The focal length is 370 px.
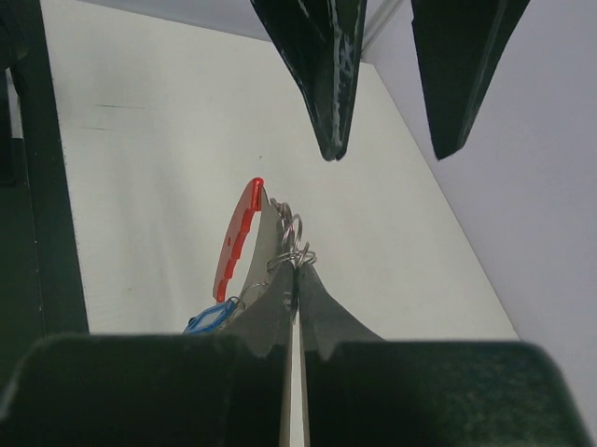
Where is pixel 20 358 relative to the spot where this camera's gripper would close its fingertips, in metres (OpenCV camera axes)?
(-0.251, 0.100, 0.176)

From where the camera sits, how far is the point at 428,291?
0.632 metres

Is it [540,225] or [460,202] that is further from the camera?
[460,202]

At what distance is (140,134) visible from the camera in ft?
1.637

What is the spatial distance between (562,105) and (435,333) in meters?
0.440

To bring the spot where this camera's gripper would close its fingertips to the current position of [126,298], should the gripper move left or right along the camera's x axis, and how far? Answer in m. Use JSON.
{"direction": "left", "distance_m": 0.187}

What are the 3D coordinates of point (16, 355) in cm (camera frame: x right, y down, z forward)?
(-25.6, 11.5, 32.5)

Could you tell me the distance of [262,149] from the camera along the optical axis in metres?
0.597

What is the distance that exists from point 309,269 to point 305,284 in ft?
0.062

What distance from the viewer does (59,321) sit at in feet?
1.165

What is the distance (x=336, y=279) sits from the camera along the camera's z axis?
54.6 centimetres

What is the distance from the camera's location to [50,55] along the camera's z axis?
49.1 cm

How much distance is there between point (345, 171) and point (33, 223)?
48.0 cm

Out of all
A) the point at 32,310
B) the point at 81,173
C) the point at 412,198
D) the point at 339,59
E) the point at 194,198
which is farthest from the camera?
the point at 412,198

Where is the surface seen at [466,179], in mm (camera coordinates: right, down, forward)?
(350, -103, 758)

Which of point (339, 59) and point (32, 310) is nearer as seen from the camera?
point (339, 59)

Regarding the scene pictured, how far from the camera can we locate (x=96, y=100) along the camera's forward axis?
49.2 centimetres

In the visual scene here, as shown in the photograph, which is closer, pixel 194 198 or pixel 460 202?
pixel 194 198

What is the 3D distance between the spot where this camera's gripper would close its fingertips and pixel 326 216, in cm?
45.1

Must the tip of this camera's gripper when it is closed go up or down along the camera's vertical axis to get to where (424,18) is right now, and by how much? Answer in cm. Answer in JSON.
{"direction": "up", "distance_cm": 10.5}

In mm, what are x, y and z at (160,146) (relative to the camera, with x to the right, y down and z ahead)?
(-194, -114, 506)

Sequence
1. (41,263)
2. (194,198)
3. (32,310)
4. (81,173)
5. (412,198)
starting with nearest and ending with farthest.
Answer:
1. (32,310)
2. (41,263)
3. (81,173)
4. (194,198)
5. (412,198)

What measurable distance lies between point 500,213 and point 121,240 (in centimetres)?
66.7

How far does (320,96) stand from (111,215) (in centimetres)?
37.6

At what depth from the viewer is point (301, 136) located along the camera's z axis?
2.170 feet

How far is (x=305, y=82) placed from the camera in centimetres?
14.1

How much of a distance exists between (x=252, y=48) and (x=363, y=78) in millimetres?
291
